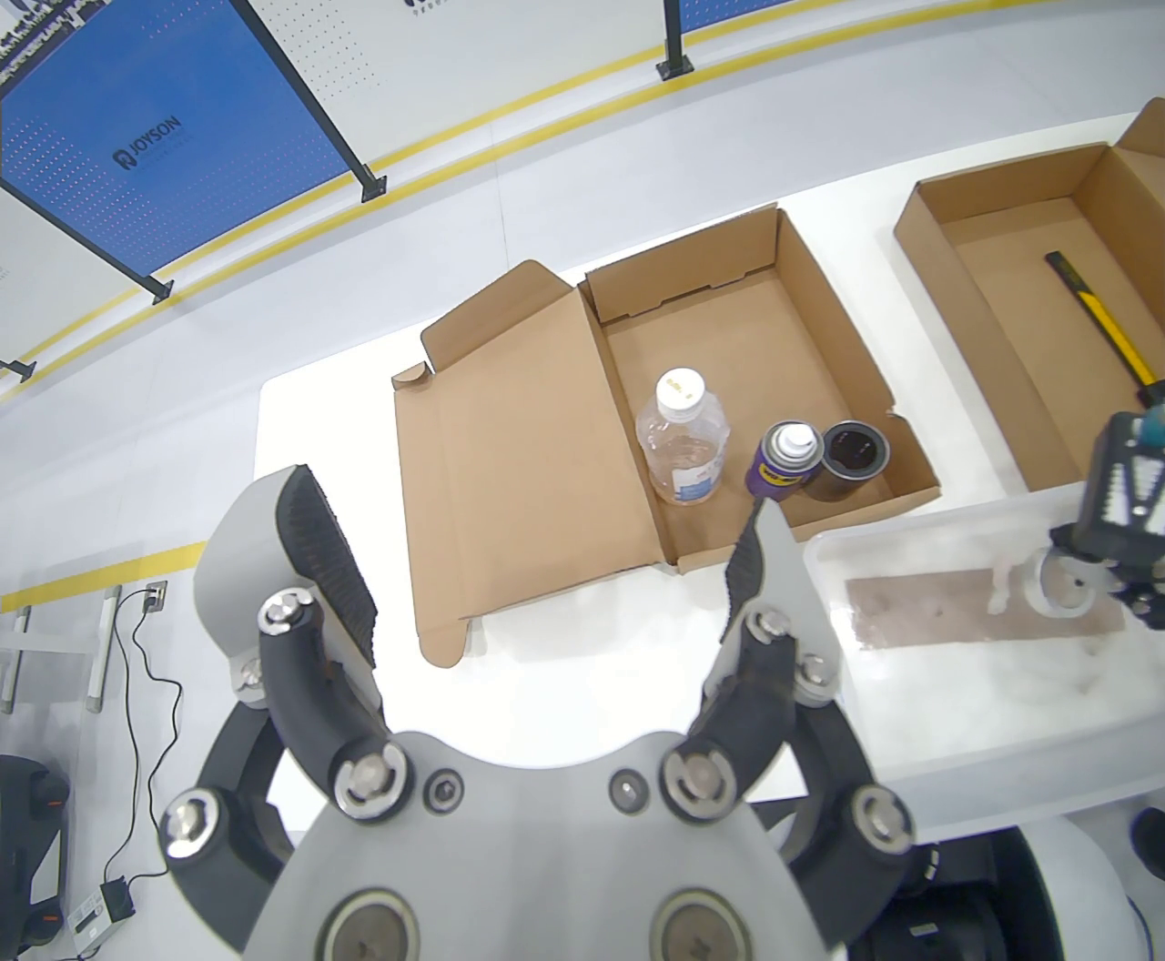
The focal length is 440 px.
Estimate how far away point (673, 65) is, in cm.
179.1
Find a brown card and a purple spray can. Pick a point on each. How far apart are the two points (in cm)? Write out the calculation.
Brown card: at (919, 606), depth ≈ 35.4 cm
Purple spray can: at (781, 460), depth ≈ 32.6 cm
Offset across the image ≈ 18.4 cm
Depth offset = 35.4 - 32.6 = 2.8 cm
Total distance = √(offset across the image² + depth offset²) = √(18.4² + 2.8²) = 18.6 cm
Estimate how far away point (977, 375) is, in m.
0.384
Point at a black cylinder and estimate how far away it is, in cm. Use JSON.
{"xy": [856, 460], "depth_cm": 34.8}
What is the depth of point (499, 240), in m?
1.732
